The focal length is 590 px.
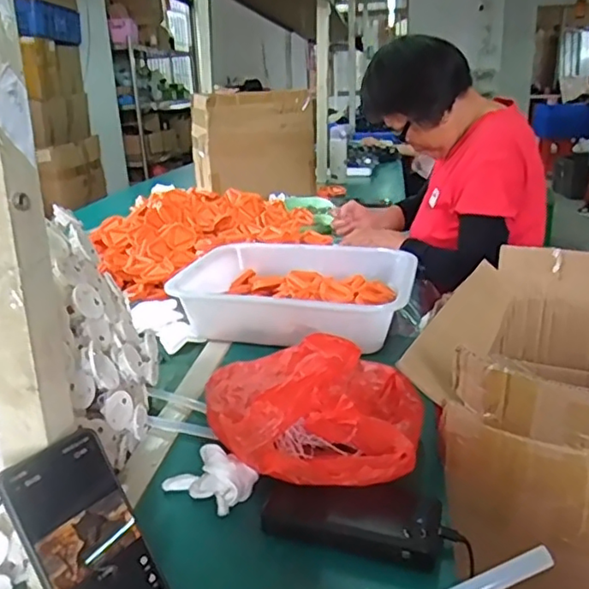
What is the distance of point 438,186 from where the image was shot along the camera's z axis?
1.298 metres

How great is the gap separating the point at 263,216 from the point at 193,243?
0.959 feet

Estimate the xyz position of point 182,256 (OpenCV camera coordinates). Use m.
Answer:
(-0.241, -0.082, 1.277)

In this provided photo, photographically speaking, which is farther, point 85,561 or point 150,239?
point 150,239

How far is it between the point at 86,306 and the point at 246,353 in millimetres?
373

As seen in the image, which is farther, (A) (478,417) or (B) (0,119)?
(A) (478,417)

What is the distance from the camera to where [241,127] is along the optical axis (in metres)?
2.033

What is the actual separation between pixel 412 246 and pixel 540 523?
0.722 m

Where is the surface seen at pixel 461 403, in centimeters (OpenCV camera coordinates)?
(17.2, 11.3, 61.0)

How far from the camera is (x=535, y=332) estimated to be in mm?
961

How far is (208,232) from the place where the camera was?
1374 millimetres

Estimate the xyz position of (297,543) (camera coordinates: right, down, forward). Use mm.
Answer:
(3, 223, 530)

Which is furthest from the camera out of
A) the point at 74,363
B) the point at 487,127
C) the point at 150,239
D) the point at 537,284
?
the point at 150,239

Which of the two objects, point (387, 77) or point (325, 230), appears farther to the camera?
point (325, 230)

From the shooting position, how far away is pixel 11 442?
43.8 centimetres

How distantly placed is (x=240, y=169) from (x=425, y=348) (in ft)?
5.039

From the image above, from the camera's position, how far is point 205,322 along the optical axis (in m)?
0.948

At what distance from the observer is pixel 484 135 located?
1.143m

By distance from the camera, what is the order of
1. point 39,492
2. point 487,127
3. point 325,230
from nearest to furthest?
point 39,492 < point 487,127 < point 325,230

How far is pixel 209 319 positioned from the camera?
3.095 ft

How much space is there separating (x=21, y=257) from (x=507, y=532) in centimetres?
53.4

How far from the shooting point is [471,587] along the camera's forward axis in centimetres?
33.0

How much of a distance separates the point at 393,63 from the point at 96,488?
1052 mm
